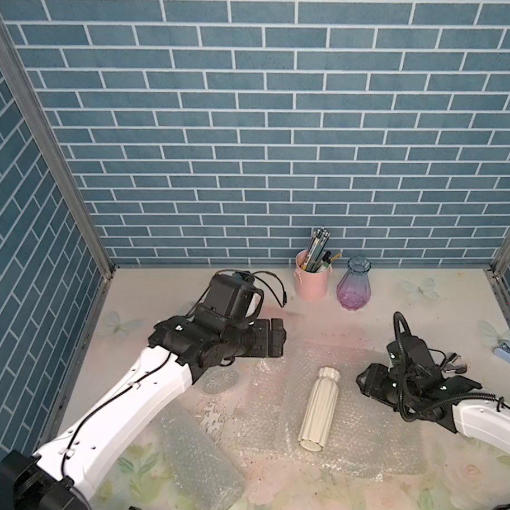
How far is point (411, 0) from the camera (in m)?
0.756
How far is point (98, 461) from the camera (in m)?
0.432
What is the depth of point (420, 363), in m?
0.679
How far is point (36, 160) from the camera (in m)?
0.940
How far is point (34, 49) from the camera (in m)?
0.816
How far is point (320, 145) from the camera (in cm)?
97.3
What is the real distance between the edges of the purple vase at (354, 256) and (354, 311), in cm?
15.1
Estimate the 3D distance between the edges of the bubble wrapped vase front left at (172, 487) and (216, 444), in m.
0.116
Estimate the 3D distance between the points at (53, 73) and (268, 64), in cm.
44.3
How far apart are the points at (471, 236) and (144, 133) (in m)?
0.917
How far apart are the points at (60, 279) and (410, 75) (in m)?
0.941
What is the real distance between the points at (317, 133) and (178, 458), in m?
0.767
